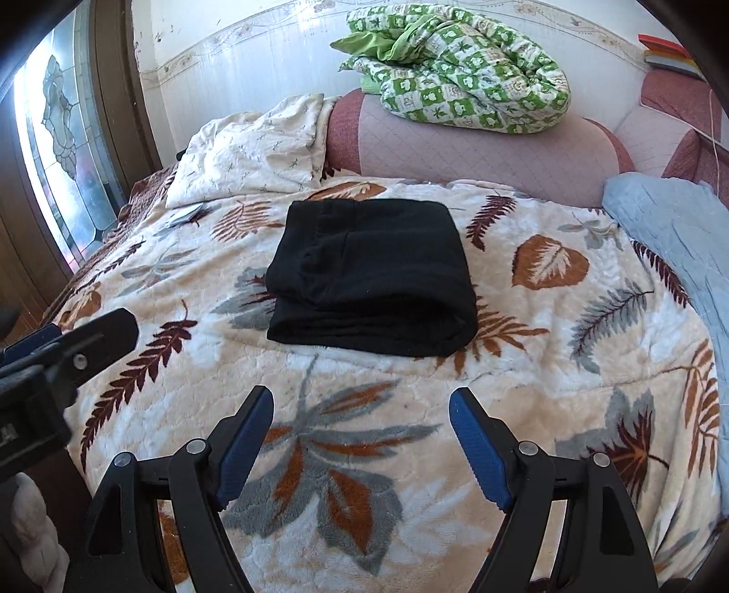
the spot at (151, 166) or the spot at (254, 470) in front: the spot at (254, 470)
depth separation the spot at (339, 498) to the spot at (274, 86): 53.4 cm
est. distance the spot at (254, 470) to the spot at (274, 86): 104.5 cm
